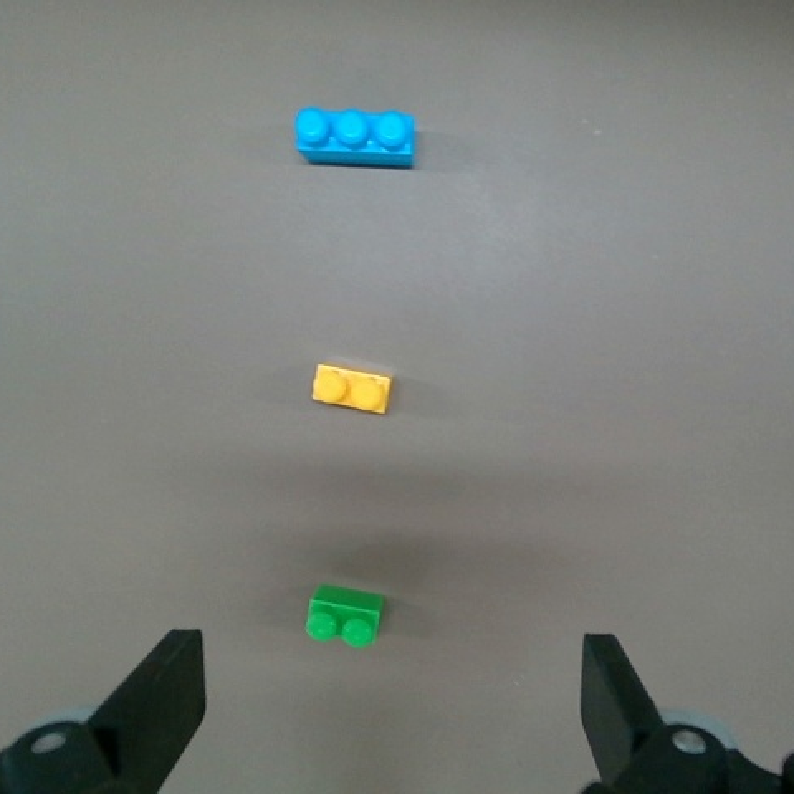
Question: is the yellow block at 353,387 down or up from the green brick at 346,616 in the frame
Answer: up

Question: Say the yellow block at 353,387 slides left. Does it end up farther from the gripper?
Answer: yes

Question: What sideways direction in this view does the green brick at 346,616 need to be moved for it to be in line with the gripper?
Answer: right

